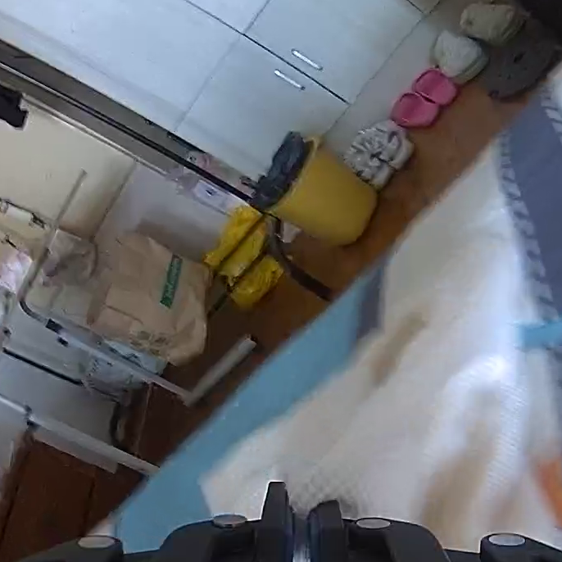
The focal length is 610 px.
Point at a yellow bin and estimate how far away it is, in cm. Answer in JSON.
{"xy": [328, 202], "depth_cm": 142.3}
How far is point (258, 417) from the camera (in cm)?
54.3
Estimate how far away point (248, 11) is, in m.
1.44
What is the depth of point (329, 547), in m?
0.10
